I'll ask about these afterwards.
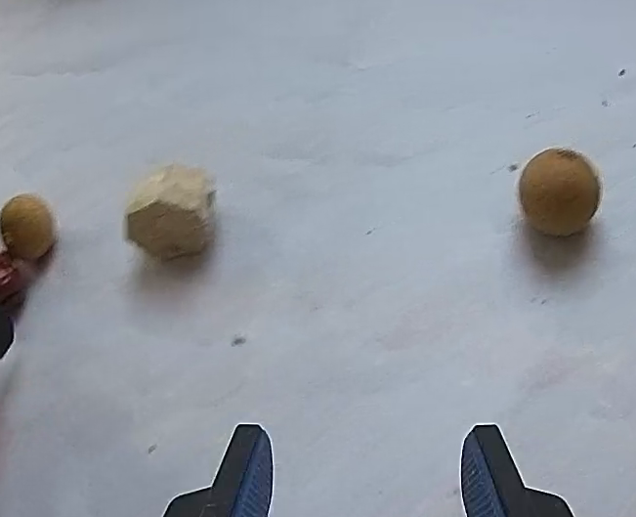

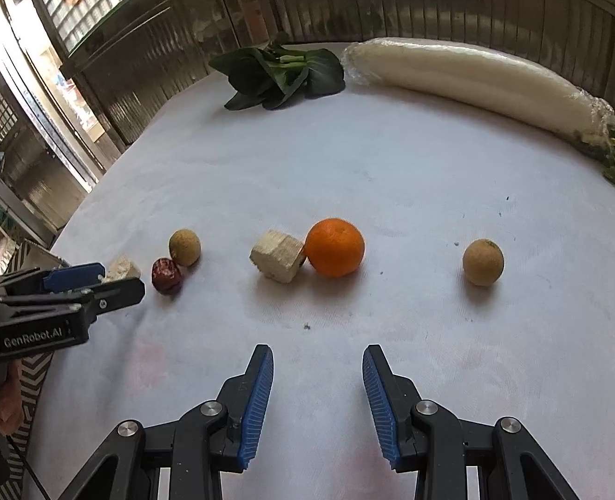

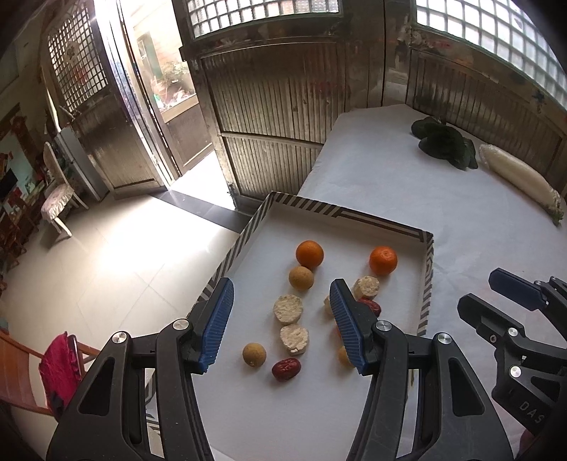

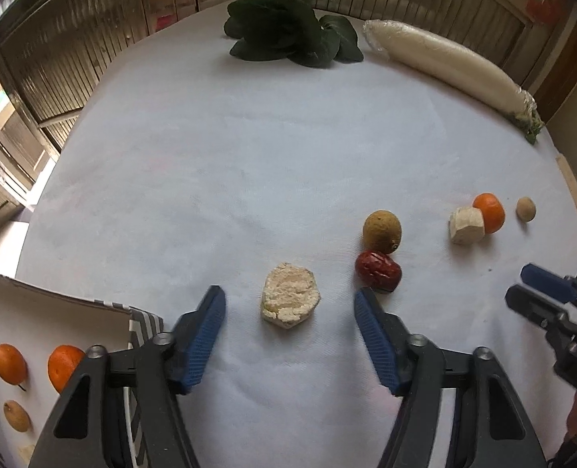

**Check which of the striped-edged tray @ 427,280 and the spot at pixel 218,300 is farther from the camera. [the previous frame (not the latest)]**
the striped-edged tray @ 427,280

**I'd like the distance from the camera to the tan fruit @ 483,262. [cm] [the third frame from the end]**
approx. 12.5 centimetres

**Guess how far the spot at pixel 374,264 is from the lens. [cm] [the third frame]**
approx. 22.6 centimetres

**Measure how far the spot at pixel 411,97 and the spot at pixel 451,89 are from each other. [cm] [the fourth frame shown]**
approx. 10.8 centimetres

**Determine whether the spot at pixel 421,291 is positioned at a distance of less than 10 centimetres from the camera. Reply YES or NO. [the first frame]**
NO

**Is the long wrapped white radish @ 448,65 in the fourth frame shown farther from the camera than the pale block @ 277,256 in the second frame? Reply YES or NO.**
YES

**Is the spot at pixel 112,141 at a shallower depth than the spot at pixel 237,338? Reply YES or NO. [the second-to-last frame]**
NO

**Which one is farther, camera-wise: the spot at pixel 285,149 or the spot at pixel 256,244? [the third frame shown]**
the spot at pixel 285,149

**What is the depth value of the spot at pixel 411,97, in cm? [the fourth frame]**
approx. 21.7 centimetres

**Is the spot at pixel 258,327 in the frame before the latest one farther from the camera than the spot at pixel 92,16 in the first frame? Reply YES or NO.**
NO

